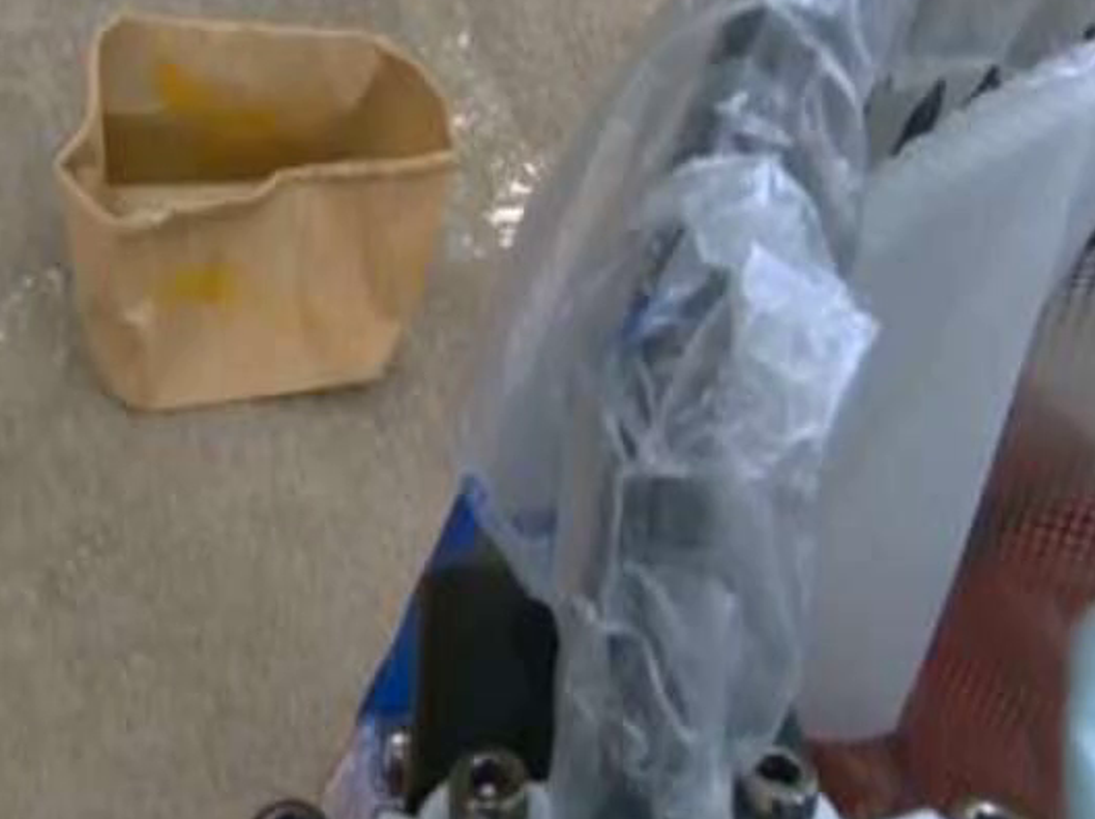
**Quick check: width of the brown paper bag at <257, 243>? Round it. Spell it out.**
seventeen centimetres

**Report the depth value at the brown paper bag at <257, 243>. Round it. Spell it out.**
forty-four centimetres

